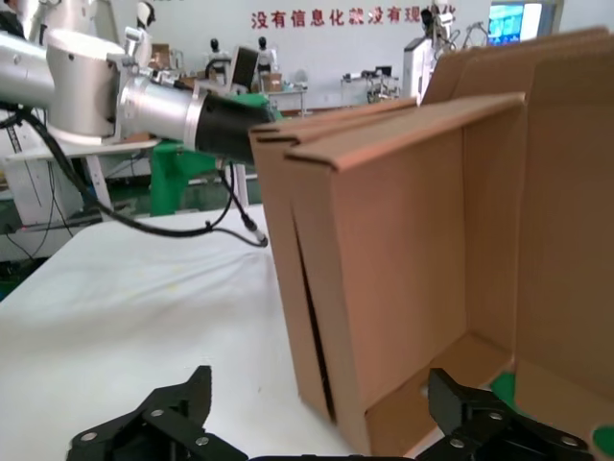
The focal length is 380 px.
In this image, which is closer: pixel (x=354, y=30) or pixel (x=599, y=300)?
Pixel (x=599, y=300).
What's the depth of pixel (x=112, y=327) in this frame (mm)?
Approximately 458 mm.
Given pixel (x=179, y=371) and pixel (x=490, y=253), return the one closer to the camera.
Pixel (x=490, y=253).
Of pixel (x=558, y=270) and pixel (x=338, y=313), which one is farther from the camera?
Pixel (x=558, y=270).
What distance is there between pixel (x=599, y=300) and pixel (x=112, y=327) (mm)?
Approximately 490 mm.
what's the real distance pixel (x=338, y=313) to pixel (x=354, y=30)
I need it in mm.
Approximately 6454 mm.
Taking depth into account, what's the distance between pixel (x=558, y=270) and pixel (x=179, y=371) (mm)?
Approximately 358 mm.
